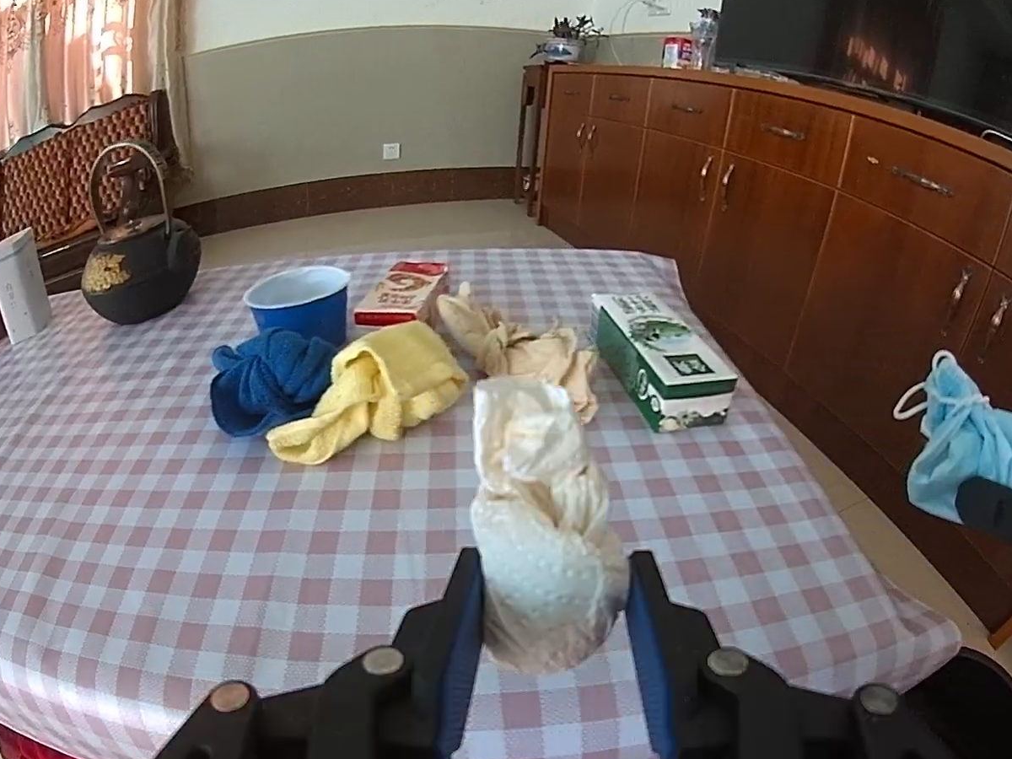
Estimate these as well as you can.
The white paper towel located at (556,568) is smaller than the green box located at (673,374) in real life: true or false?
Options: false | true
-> true
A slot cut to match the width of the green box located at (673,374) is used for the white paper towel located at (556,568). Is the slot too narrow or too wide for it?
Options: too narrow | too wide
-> too wide
